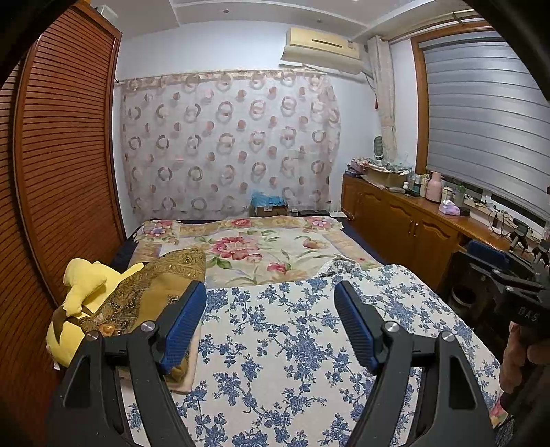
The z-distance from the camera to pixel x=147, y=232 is 119.9 centimeters.
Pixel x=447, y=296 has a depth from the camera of 113.4 centimeters.
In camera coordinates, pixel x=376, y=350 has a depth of 6.3 centimeters.
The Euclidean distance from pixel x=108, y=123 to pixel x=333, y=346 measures 138.7 centimeters.
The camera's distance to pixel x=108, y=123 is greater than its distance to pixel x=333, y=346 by 51.4 centimeters.
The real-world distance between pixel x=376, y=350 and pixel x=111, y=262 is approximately 113.9 centimeters.
